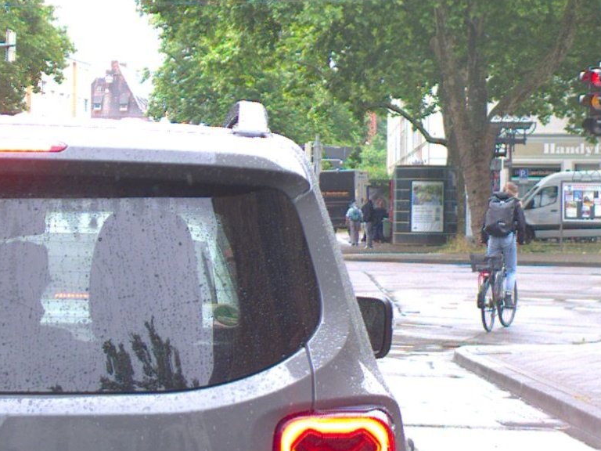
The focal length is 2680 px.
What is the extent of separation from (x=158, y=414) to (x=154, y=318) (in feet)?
0.56

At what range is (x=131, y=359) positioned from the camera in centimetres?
447

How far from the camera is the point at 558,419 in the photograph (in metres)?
19.9

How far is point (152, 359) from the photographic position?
4487 mm

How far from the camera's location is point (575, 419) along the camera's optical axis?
2016cm

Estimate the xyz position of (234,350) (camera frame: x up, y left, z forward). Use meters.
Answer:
(-0.21, 0.11, 4.50)

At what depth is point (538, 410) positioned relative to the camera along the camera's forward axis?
2051 centimetres

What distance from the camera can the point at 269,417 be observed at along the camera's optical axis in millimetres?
4474

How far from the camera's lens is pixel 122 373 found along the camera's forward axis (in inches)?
174

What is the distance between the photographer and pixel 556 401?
2133cm

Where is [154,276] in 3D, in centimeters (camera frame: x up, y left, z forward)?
(-8, 24, 440)

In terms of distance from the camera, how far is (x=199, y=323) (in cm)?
436

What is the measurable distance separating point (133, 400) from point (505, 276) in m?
28.5

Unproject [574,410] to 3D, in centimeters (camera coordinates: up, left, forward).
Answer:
(-140, -208, 2041)
